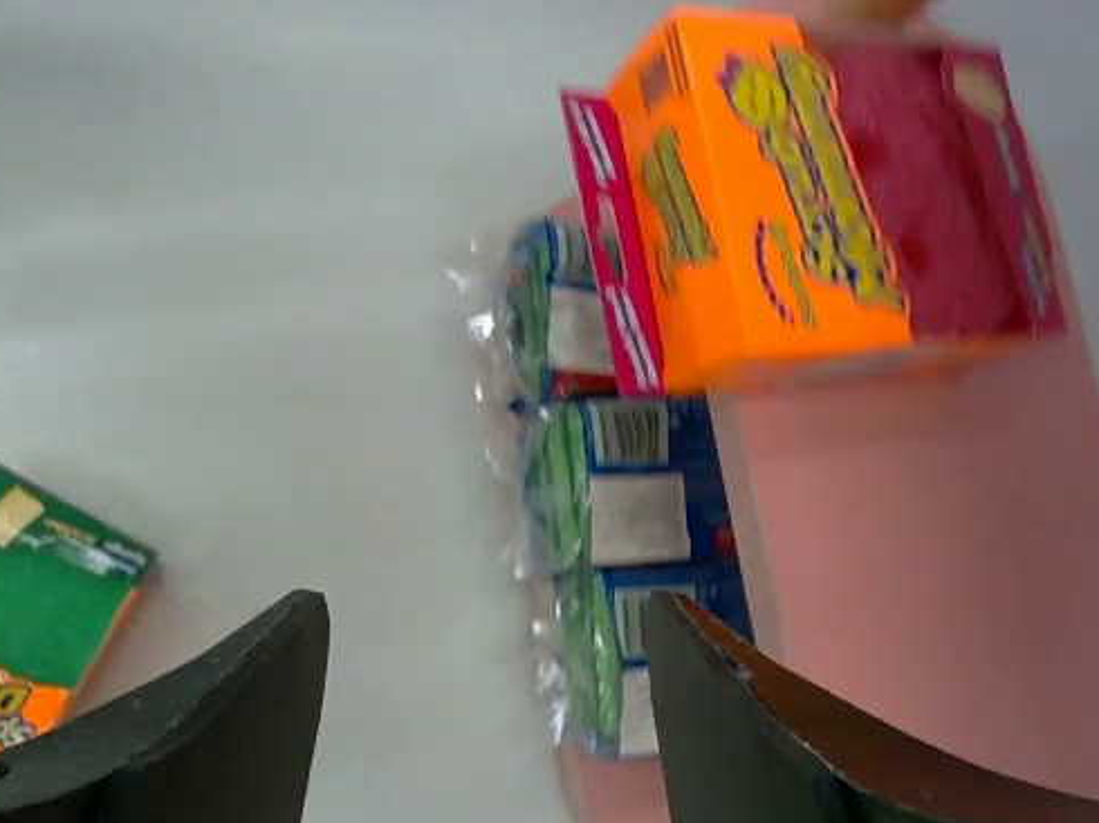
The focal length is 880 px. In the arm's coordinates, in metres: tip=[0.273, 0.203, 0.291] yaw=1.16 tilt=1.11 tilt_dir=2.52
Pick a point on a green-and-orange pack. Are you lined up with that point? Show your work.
Green-and-orange pack: pixel (1, 620)
Going straight down, the gripper lands at: (252, 643)
Gap right in the picture ~ -0.098 m
Gap up in the picture ~ 0.007 m
Picture right, in the arm's axes = (cos(yaw), sin(yaw)) = (cos(1.16), sin(1.16)) = (0.399, 0.917)
Picture up, in the arm's axes = (-sin(yaw), cos(yaw)) = (-0.917, 0.399)
Move = gap right * picture right + gap up * picture up = -0.098 * (0.399, 0.917) + 0.007 * (-0.917, 0.399) = (-0.046, -0.087) m
Target = tip + move = (0.273, 0.203) + (-0.046, -0.087) = (0.227, 0.116) m
Length of the move = sqrt((-0.046)**2 + (-0.087)**2) = 0.098 m
Lined up (within 0.02 m)? 0.098 >= 0.02, so no
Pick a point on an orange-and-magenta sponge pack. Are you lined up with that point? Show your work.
Orange-and-magenta sponge pack: pixel (813, 198)
Going straight down, the gripper lands at: (252, 643)
Gap right in the picture ~ 0.117 m
Gap up in the picture ~ 0.123 m
Picture right, in the arm's axes = (cos(yaw), sin(yaw)) = (cos(1.16), sin(1.16)) = (0.399, 0.917)
Picture up, in the arm's axes = (-sin(yaw), cos(yaw)) = (-0.917, 0.399)
Move = gap right * picture right + gap up * picture up = 0.117 * (0.399, 0.917) + 0.123 * (-0.917, 0.399) = (-0.066, 0.156) m
Target = tip + move = (0.273, 0.203) + (-0.066, 0.156) = (0.207, 0.359) m
Length of the move = sqrt((-0.066)**2 + 0.156**2) = 0.169 m
Lined up (within 0.02 m)? 0.169 >= 0.02, so no
